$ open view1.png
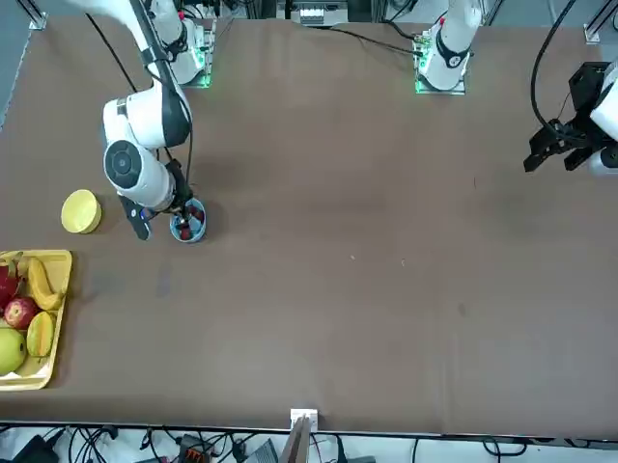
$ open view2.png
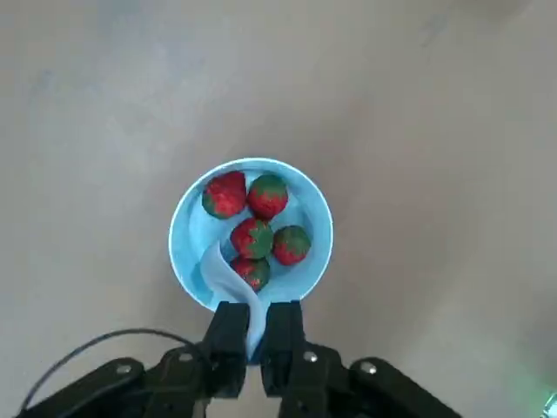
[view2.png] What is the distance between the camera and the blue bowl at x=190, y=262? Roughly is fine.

25 cm

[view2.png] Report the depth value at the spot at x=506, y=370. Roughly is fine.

39 cm

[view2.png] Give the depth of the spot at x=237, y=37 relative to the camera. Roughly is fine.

26 cm

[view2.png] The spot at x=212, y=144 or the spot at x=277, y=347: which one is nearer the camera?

the spot at x=277, y=347

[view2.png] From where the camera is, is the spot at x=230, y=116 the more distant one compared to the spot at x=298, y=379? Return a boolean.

true

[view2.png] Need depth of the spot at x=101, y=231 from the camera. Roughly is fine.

26 cm

